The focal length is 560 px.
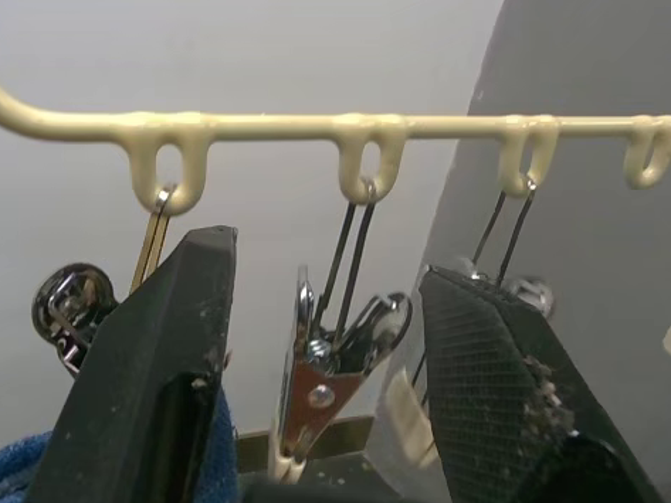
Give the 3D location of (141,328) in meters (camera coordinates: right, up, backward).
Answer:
(-0.025, -0.010, -0.070)

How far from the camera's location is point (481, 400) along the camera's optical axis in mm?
80

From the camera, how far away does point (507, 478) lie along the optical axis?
0.233 ft

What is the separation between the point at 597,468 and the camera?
0.210 ft

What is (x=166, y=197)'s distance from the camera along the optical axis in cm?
14.0

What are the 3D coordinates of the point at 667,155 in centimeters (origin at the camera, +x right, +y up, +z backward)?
(12.0, 3.5, -21.0)

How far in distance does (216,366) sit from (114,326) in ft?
0.053

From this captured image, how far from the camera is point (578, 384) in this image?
71 millimetres

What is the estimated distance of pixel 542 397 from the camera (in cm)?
6.9

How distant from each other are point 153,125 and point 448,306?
0.081 m

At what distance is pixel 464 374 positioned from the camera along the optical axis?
0.280ft

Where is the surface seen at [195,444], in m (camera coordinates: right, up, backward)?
(-0.017, -0.023, -0.065)

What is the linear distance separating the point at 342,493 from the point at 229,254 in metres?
0.047

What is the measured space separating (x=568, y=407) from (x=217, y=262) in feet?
0.163

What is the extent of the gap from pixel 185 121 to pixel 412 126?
0.211ft

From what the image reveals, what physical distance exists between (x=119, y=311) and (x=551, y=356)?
0.187 feet

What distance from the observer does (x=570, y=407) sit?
68 mm

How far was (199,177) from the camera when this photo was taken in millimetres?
139

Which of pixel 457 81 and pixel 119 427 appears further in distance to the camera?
pixel 457 81
